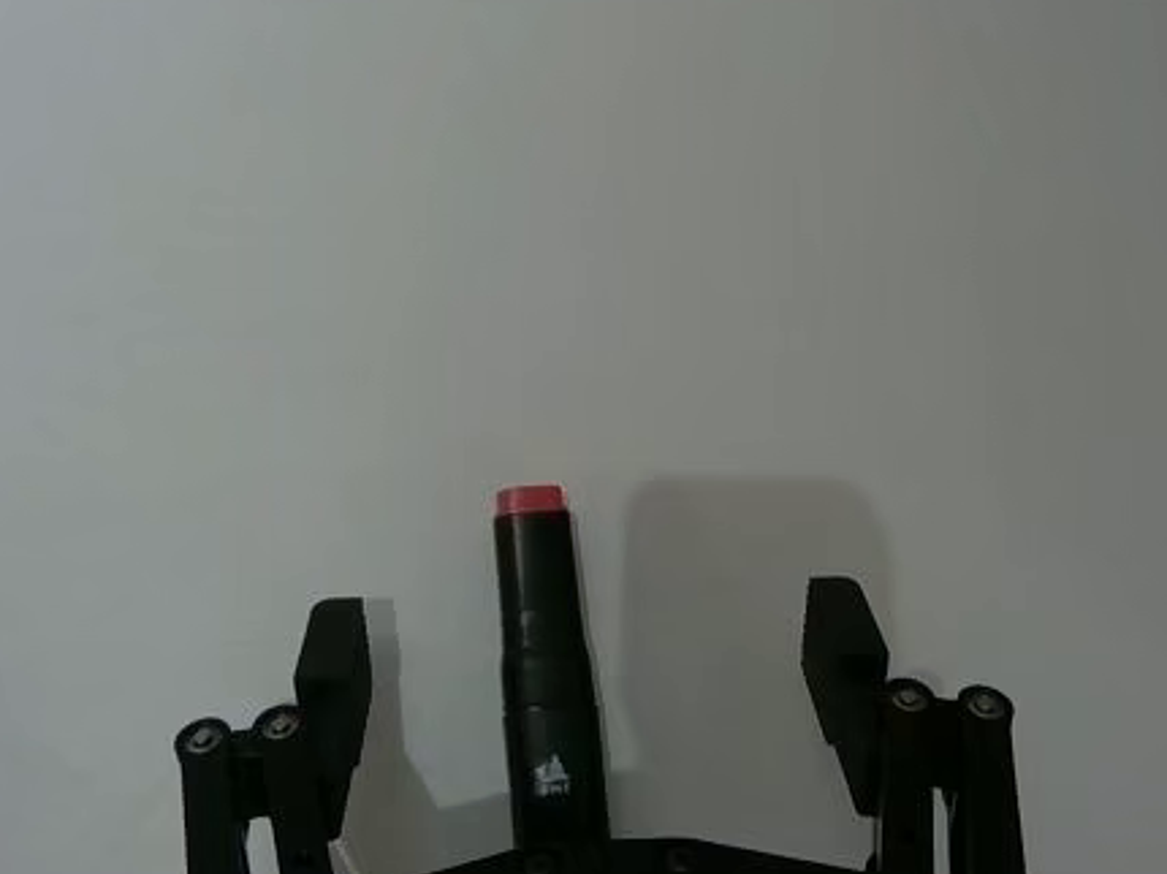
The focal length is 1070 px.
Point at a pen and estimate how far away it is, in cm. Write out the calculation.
Position in the image: (536, 671)
Edge pixels: (503, 672), (589, 664)
Span in the image = sqrt((589 - 503)**2 + (672 - 664)**2) = 86 px
Real span ~ 1.5 cm
Depth = focal length * real span / span in the image = 1070 * 1.5 / 86 = 18.7 cm
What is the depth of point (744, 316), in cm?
23.0
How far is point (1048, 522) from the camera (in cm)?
22.3
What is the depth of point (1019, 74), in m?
0.261
